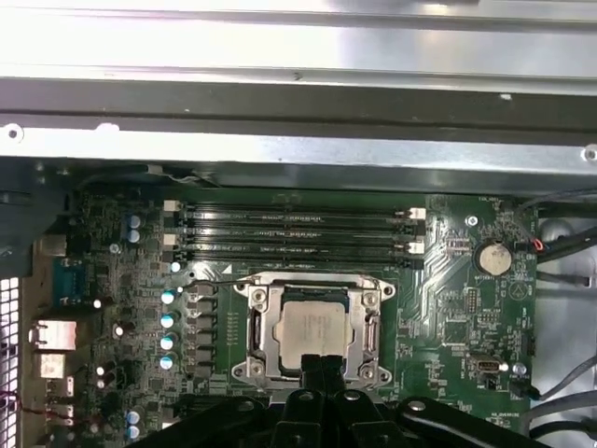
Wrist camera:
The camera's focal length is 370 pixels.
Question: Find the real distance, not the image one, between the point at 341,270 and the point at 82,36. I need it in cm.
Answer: 24.3

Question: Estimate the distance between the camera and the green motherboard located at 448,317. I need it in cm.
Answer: 23.7

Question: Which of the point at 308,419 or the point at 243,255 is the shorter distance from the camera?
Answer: point at 308,419

